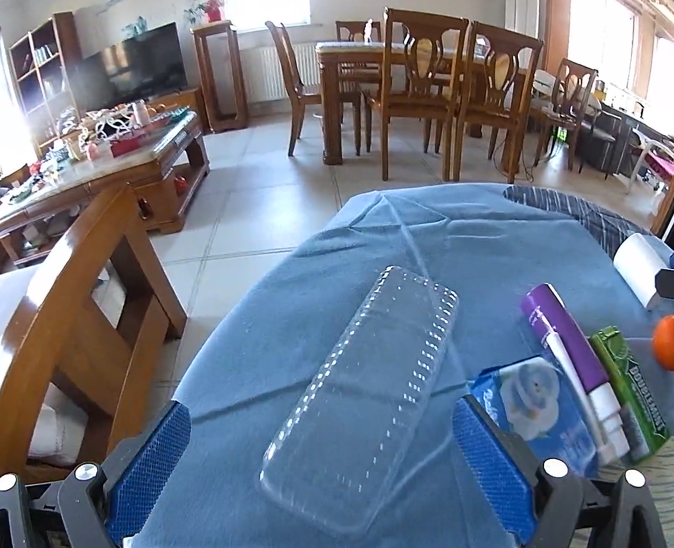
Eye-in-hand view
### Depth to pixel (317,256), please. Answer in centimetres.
approx. 21.3 cm

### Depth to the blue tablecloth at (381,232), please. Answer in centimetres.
approx. 23.2 cm

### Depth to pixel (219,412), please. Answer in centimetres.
approx. 13.4 cm

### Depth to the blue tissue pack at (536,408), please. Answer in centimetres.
approx. 11.6 cm

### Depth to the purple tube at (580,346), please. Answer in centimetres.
approx. 13.3 cm

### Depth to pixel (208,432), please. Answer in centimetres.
approx. 12.6 cm

